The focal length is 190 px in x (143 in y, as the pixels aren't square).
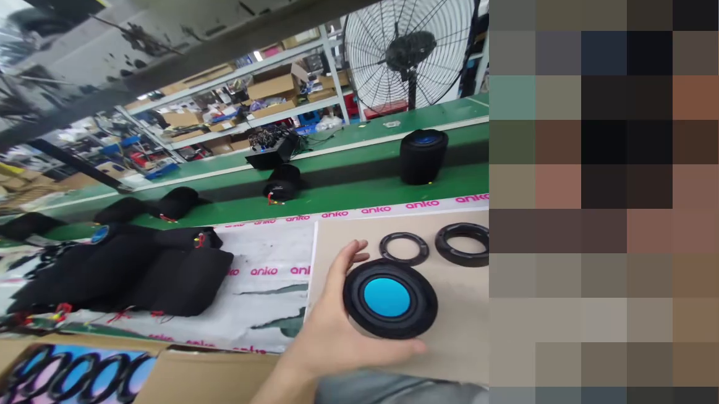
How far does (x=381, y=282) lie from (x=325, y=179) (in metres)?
0.439

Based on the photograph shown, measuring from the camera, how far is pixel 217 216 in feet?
1.868

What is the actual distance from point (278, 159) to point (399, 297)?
2.278 feet

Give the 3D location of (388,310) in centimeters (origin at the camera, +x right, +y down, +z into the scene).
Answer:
(2.4, 12.7, 17.5)

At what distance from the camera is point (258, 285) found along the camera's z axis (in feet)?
1.105

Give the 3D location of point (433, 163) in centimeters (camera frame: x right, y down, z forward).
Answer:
(15.6, -11.2, 46.5)

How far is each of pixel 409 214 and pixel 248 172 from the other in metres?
0.679

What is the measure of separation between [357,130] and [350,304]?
2.857 ft

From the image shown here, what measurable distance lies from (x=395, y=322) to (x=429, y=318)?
0.029m

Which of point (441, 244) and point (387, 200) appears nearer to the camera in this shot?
point (441, 244)

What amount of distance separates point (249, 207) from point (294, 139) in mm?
441

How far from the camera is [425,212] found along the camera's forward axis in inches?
16.79

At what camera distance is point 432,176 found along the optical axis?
0.502 m

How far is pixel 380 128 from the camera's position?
33.04 inches

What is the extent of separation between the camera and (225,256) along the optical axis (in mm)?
362

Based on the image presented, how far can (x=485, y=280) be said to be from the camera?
1.009 feet

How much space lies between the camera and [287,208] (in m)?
0.562

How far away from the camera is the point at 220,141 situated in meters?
2.136

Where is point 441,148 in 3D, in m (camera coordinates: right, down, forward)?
(0.157, -0.140, 0.425)
